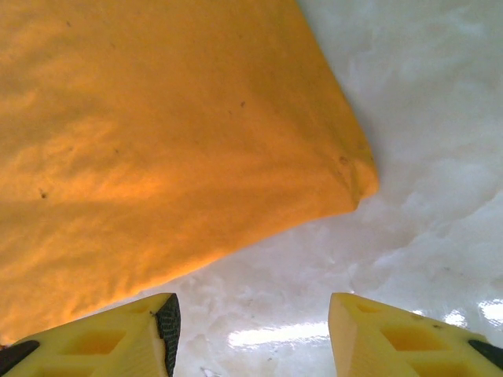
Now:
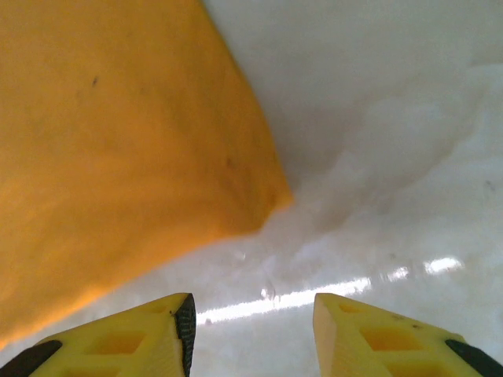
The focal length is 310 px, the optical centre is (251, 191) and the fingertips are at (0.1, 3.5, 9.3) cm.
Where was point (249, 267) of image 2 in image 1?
[337, 270]
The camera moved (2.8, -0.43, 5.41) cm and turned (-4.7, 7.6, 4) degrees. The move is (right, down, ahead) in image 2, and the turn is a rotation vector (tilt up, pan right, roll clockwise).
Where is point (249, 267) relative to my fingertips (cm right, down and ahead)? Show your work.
Same point in image 1: (337, 270)
Lens distortion: small
Corrected for the turn = (337, 270) rotated by (4.7, -7.6, -4) degrees = (297, 237)
Disparity in x = 297 - 249 = 48 px
Pixels from centre = 297 - 251 = 46 px
Depth = (focal length * move right - pixels from centre * move ahead) / disparity = (310 * 2.8 - 46 * 5.41) / 48 = (868 - 248.86) / 48 = 619.14 / 48 = 12.9 cm
Right of the camera = (x - centre x) * depth / focal length = (249 - 251) * 12.9 / 310 = -0.1 cm
Down from the camera = (y - centre y) * depth / focal length = (267 - 191) * 12.9 / 310 = 3.2 cm
Offset = (right, down, depth) - fingertips = (-0.1, 3.2, 12.9) - (0.1, 3.5, 9.3) = (-0.2, -0.3, 3.6) cm
Is that point where the fingertips would close? no
